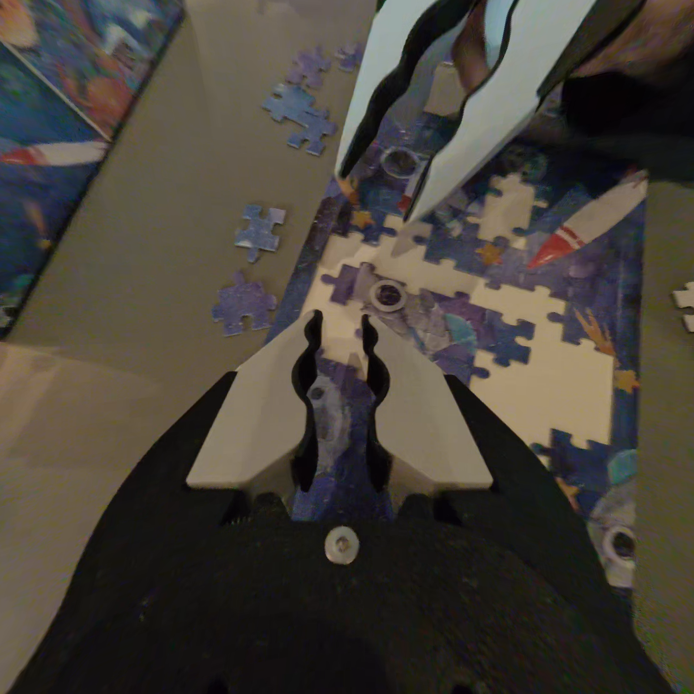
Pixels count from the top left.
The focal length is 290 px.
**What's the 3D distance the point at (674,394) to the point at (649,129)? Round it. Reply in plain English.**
It's about 20 cm.

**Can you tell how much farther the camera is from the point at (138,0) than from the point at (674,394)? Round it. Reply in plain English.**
Roughly 4 cm.

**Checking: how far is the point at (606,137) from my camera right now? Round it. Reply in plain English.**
Around 23 cm.

